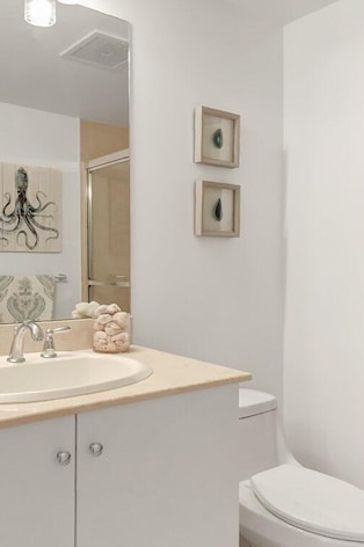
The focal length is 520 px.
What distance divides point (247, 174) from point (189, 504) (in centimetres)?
144

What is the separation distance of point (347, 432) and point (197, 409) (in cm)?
112

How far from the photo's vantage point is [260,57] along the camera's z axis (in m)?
2.35

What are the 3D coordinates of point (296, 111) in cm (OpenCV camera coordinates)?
(50, -71, 239)

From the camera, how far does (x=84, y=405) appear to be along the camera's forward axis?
108 centimetres

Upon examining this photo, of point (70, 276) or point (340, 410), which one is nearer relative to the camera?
point (70, 276)

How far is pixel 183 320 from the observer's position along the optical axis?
2.03 metres

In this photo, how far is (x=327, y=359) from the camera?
2246 mm

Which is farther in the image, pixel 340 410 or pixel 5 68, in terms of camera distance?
pixel 340 410

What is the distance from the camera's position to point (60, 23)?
68.3 inches

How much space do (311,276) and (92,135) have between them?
1.13 metres

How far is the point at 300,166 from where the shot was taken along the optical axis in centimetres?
237

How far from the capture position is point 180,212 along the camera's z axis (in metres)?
2.03

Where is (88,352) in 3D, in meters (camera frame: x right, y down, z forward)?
(-0.31, 0.26, 1.68)

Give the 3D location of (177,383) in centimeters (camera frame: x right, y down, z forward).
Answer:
(-1, 28, 130)

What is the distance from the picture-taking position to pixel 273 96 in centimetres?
240

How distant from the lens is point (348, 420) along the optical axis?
216 cm

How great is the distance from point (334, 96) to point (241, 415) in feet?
4.52

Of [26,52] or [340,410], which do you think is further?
[340,410]

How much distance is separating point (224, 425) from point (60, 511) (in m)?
0.49

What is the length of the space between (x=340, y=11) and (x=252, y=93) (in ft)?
1.53

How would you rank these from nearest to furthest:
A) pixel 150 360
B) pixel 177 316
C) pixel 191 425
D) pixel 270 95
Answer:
pixel 191 425 → pixel 150 360 → pixel 177 316 → pixel 270 95

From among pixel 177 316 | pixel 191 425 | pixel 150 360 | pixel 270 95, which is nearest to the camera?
pixel 191 425
